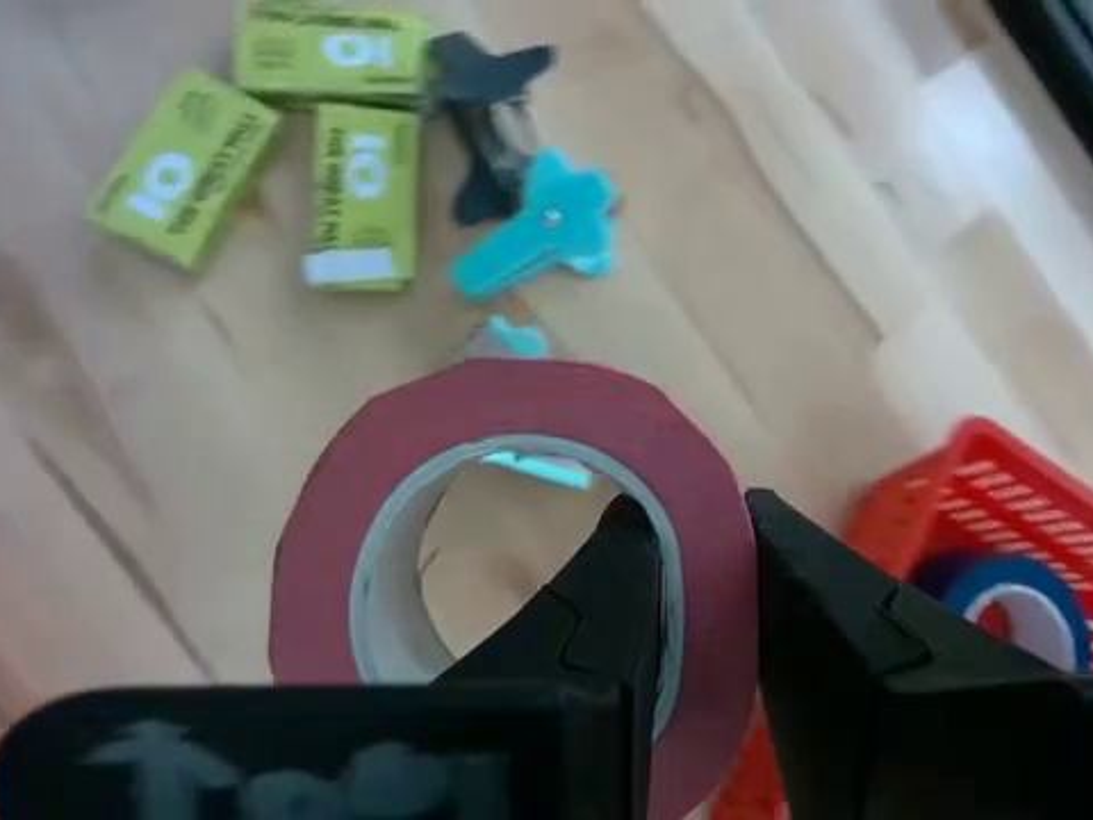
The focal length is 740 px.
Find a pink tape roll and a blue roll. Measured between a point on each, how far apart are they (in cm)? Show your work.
Pink tape roll: pixel (563, 408), depth ~ 9.1 cm
Blue roll: pixel (973, 581), depth ~ 22.0 cm
Gap across the image ~ 11.9 cm
Depth gap = 22.0 - 9.1 = 12.9 cm
Straight-line distance = sqrt(gap across the image**2 + depth gap**2) = sqrt(11.9**2 + 12.9**2) = 17.6 cm
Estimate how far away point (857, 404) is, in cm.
26.0
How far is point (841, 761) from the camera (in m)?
0.070
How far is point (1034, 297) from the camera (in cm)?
28.4
